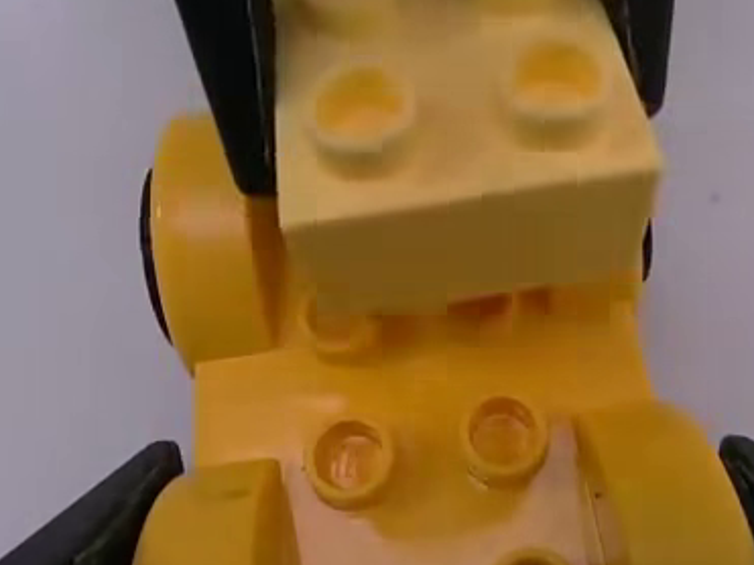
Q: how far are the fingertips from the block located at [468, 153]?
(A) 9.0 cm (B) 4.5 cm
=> B
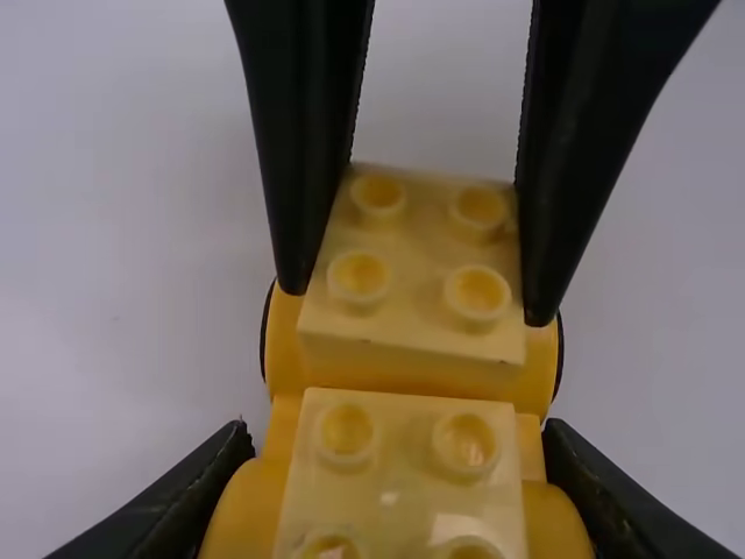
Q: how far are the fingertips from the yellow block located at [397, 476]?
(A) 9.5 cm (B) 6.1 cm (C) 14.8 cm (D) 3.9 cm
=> D
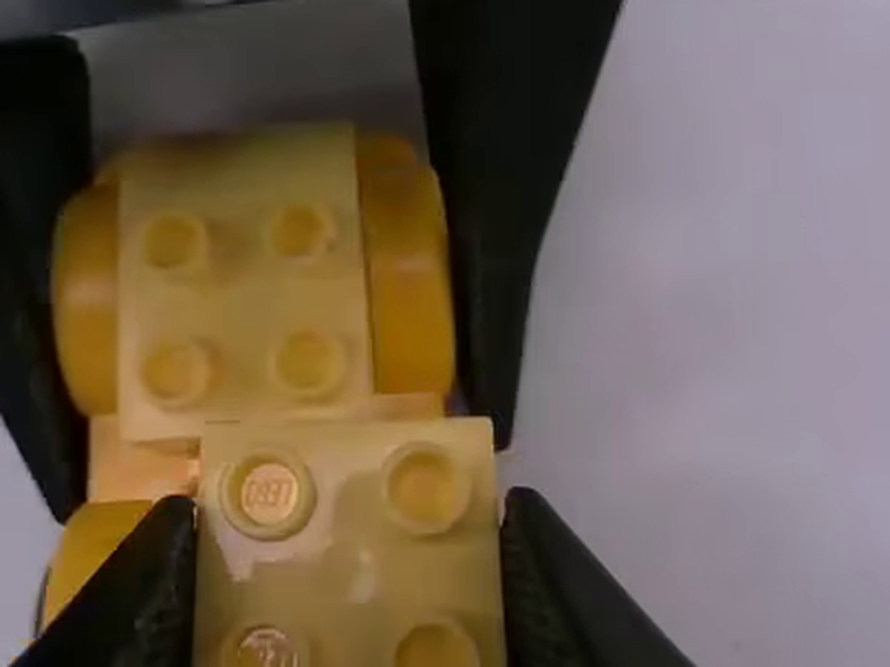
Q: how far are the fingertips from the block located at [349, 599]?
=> 0.8 cm
